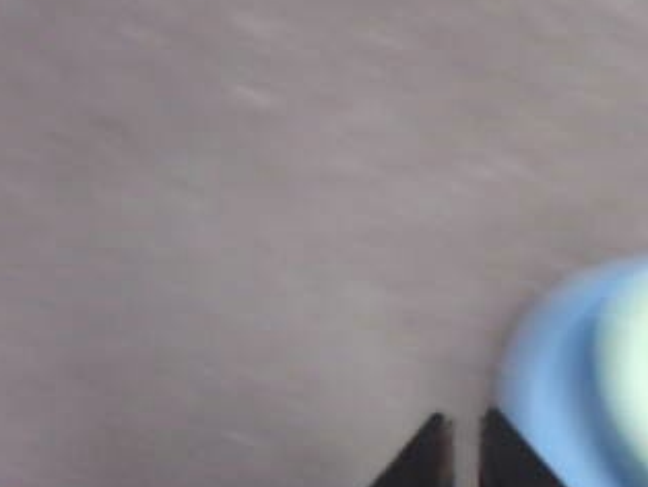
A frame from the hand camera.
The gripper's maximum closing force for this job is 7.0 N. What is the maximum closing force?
The maximum closing force is 7.0 N.

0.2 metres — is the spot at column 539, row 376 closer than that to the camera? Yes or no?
no

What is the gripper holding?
Nothing that can be seen.

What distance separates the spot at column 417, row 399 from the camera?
Roughly 0.398 metres from the viewpoint.

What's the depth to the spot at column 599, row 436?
Depth: 0.376 metres.

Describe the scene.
A blurry, plain surface fills most of the view. A rounded object is partly visible at the right edge, cut off by the frame. Two dark, pointed gripper fingertips show at the bottom.

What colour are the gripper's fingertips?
The gripper's fingertips are black.

